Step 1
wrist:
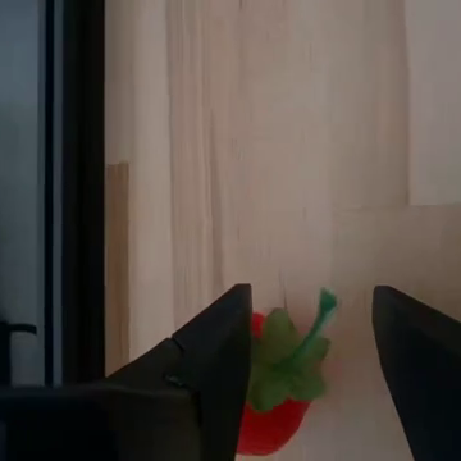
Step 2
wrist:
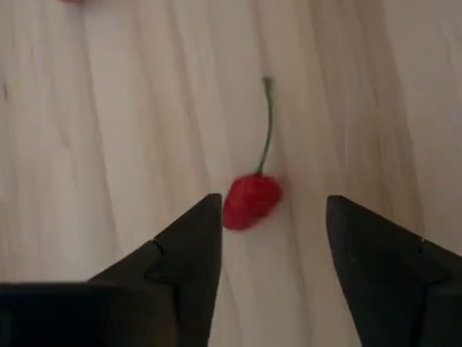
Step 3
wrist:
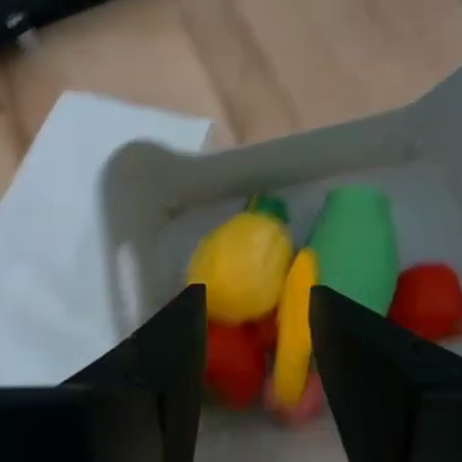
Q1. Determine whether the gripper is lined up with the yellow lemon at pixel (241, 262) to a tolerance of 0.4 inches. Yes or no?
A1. No.

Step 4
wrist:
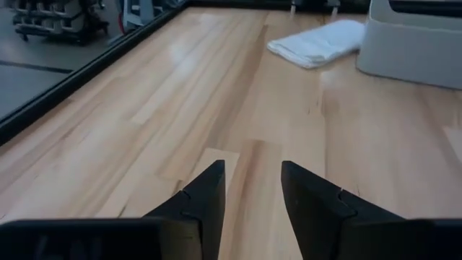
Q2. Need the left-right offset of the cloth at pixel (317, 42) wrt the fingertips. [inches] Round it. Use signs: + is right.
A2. 6

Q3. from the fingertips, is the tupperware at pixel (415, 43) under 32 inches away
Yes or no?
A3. Yes.

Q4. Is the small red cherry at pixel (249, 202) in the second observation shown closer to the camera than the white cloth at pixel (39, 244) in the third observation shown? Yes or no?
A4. Yes.

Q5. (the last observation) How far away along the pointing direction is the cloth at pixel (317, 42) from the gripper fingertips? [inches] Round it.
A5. 16

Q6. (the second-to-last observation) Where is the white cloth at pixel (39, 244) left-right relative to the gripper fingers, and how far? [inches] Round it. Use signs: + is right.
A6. -5

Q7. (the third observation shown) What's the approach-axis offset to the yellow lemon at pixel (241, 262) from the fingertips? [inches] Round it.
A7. 3

